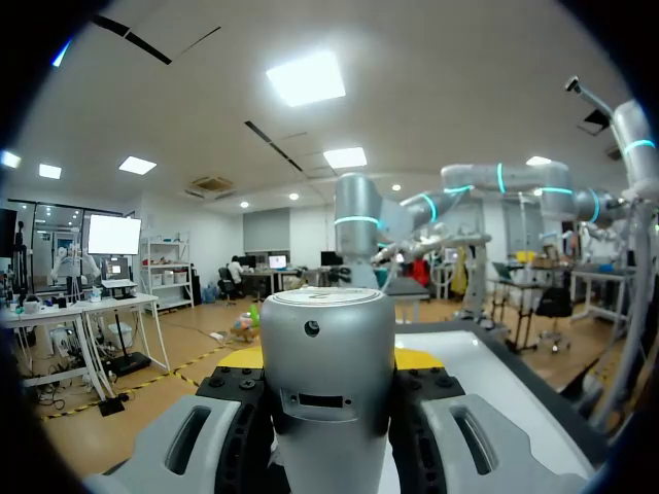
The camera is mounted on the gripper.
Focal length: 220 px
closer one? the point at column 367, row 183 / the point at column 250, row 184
the point at column 367, row 183
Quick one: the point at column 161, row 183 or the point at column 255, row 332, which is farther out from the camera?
the point at column 161, row 183
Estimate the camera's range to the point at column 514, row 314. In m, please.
2.49 meters
